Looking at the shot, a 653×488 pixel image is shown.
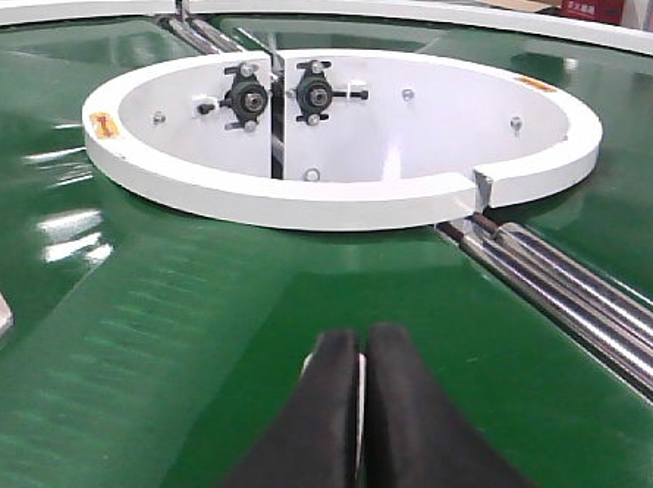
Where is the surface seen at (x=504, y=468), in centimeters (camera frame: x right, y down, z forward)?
(1.9, 2.4, 7.9)

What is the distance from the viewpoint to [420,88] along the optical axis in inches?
45.42

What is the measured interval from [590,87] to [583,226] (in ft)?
1.891

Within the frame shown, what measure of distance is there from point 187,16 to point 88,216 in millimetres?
964

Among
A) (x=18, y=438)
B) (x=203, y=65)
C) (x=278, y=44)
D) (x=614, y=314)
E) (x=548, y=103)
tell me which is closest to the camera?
(x=18, y=438)

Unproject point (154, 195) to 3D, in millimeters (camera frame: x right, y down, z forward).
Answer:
(-166, -47, 708)

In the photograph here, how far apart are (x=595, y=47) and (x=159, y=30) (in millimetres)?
892

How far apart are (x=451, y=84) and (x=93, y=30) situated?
710 mm

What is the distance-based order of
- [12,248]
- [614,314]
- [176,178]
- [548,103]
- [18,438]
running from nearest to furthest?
1. [18,438]
2. [614,314]
3. [12,248]
4. [176,178]
5. [548,103]

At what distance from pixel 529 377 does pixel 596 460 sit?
7.9 centimetres

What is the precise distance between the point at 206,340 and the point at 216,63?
642mm

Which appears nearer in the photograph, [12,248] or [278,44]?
[12,248]

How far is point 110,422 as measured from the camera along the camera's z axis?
17.84 inches

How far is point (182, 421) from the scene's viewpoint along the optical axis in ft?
1.492

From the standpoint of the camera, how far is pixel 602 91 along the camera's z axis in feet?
3.896

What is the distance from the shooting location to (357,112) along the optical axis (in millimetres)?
1183

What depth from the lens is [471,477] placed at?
0.077 m

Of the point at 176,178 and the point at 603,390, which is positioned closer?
the point at 603,390

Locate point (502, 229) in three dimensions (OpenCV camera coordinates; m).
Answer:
(0.172, -0.014, 0.702)

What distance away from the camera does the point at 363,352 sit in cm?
10.6

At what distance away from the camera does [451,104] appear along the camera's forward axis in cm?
113.3

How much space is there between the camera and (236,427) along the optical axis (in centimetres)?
45.2

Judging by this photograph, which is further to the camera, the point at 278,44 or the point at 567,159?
the point at 278,44
